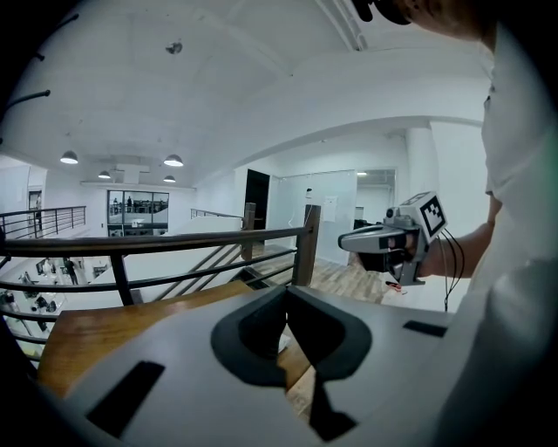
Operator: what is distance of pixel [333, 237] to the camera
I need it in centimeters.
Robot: Its depth is about 333.0 cm.
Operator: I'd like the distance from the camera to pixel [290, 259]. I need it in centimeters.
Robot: I'd estimate 332.9 cm.
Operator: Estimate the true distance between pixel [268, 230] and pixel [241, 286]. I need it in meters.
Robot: Approximately 0.471 m.
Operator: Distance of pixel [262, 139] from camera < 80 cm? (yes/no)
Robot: No
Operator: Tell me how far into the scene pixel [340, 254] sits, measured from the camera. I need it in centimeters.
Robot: 320.6 cm from the camera.
